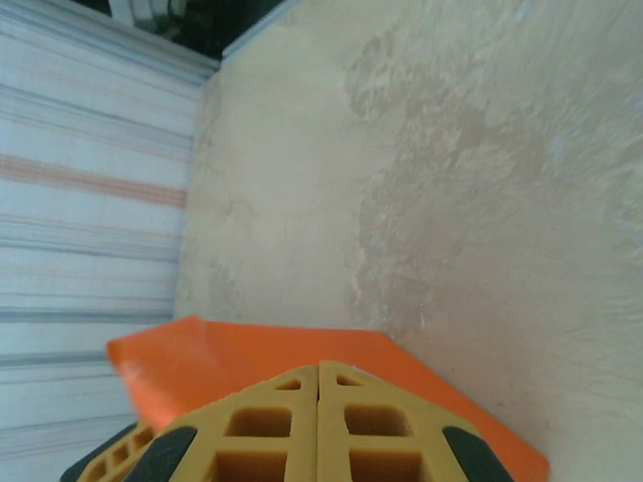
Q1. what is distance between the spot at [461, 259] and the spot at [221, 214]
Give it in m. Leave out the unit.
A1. 0.419

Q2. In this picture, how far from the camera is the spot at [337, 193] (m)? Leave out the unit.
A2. 0.383

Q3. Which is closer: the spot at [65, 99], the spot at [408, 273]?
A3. spot at [408, 273]

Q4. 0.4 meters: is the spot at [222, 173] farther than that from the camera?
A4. yes

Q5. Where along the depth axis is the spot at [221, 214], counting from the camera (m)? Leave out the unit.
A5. 0.603

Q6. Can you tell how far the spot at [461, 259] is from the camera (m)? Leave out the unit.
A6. 0.267

